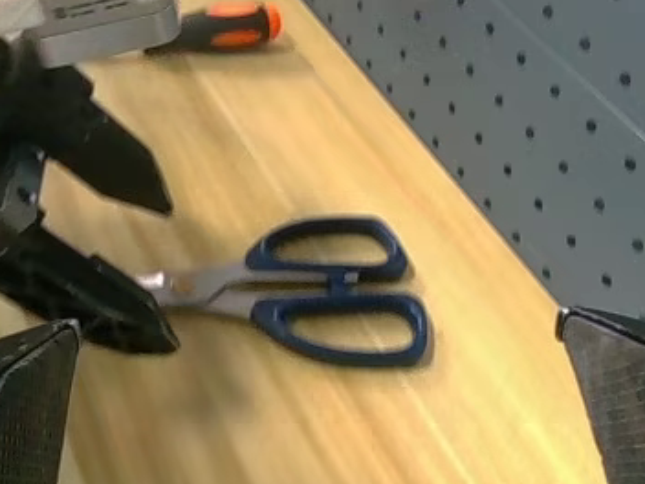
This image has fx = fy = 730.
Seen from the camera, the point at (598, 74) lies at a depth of 11.9 in.
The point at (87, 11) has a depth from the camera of 7.3 in.
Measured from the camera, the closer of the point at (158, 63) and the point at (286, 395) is the point at (286, 395).
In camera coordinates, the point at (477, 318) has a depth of 13.3 in.
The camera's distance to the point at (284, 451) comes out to 10.8 in.
